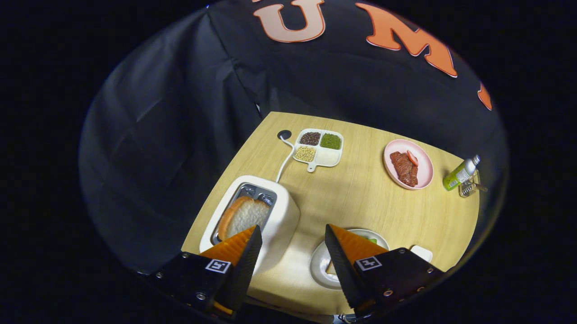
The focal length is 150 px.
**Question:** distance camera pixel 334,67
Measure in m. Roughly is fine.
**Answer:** 0.43 meters

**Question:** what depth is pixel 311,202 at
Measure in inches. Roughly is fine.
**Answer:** 15 inches

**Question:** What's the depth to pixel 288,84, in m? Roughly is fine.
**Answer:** 0.65 meters

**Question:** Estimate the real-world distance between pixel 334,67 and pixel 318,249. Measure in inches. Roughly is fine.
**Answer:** 27 inches

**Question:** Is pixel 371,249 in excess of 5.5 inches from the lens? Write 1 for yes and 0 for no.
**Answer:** 0

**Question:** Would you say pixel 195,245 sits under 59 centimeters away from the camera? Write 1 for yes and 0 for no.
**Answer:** 1

